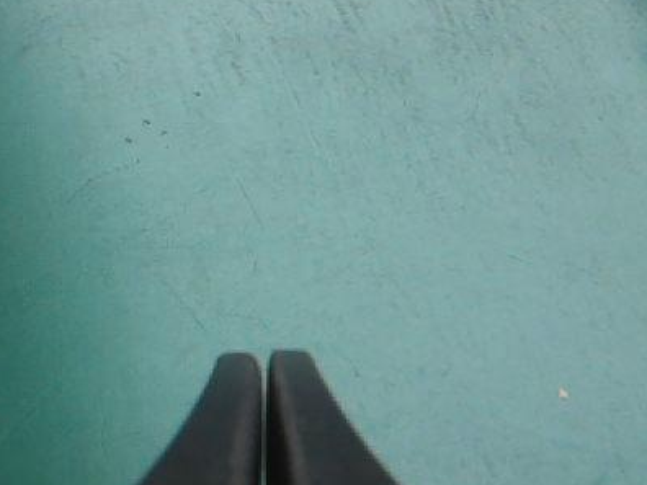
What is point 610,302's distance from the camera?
322 millimetres

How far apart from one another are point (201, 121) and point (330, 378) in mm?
128

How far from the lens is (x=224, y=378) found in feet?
0.350

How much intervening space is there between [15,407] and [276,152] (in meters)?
0.144

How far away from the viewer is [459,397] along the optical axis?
29.7 cm

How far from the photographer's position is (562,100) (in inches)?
14.31

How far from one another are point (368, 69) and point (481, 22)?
60mm

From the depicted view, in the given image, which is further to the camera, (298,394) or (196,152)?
(196,152)

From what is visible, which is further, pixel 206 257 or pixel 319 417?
pixel 206 257

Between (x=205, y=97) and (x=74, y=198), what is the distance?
0.075m

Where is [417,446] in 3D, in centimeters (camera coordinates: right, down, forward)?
(3.2, 7.0, 28.7)

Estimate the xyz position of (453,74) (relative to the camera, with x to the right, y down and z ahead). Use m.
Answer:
(0.059, -0.077, 0.369)

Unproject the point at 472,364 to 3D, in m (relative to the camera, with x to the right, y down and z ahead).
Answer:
(0.054, 0.045, 0.303)

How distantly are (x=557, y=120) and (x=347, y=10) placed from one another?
0.110 metres

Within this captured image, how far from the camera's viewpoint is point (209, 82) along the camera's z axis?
14.15 inches

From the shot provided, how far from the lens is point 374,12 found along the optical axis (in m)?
0.384

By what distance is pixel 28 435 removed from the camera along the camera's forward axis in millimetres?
275

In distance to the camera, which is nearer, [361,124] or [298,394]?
[298,394]

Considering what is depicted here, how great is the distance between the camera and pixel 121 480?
271 millimetres

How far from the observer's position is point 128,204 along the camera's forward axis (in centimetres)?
32.3

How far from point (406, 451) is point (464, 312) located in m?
0.058
